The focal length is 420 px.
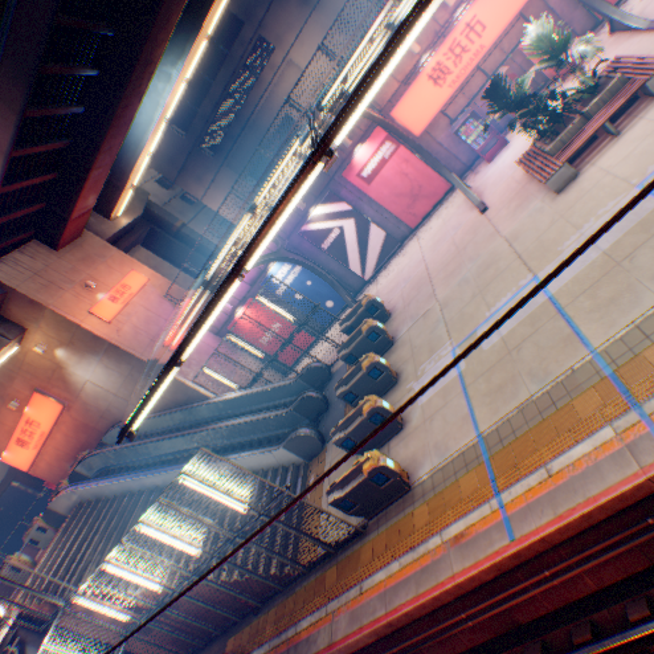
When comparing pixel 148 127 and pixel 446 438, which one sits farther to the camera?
pixel 148 127

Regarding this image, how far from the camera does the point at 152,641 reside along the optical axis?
16.1 meters

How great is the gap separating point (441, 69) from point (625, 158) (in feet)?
28.7

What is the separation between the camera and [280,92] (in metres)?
35.4

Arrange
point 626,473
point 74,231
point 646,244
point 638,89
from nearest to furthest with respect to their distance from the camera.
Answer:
point 626,473
point 646,244
point 638,89
point 74,231

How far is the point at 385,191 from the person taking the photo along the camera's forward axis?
19.0 m

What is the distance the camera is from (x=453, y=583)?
8550 millimetres

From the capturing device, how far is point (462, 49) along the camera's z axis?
51.1 feet

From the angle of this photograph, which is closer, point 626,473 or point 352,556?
point 626,473

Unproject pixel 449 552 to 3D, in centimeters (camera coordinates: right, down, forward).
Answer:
(247, 449, 899)

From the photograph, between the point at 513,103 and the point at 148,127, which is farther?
the point at 148,127

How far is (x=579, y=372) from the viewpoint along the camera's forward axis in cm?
844

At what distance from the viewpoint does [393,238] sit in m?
20.3

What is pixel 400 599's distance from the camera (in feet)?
31.1

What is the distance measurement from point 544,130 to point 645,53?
4139 mm

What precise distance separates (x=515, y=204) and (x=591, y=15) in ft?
27.8

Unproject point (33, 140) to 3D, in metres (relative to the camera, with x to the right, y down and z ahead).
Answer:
(-11.83, -7.55, 16.45)

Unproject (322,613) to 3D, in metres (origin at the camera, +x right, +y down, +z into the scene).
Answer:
(-0.12, 7.17, 11.43)

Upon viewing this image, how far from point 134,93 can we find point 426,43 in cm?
1248

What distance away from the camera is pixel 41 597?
1580 centimetres

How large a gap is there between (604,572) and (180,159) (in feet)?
137

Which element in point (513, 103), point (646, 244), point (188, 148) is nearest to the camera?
point (646, 244)

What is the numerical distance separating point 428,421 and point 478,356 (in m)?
2.21
